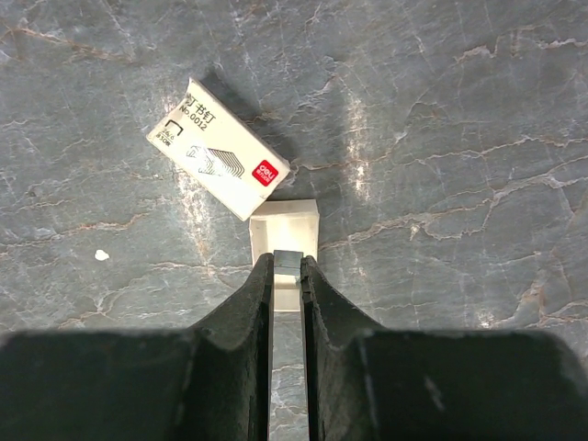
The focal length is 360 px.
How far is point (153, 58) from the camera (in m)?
0.148
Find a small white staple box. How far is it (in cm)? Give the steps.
Position in the image: (200, 135)
Endpoints: (172, 110), (270, 194)
Apparent span = sqrt((270 - 172)**2 + (194 - 110)**2) = 129 px
Real span ~ 5.1 cm
Distance from the camera = focal length * real span / apparent span = 360 * 5.1 / 129 = 14.2 cm
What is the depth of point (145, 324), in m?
0.199
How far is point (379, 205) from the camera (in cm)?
16.9
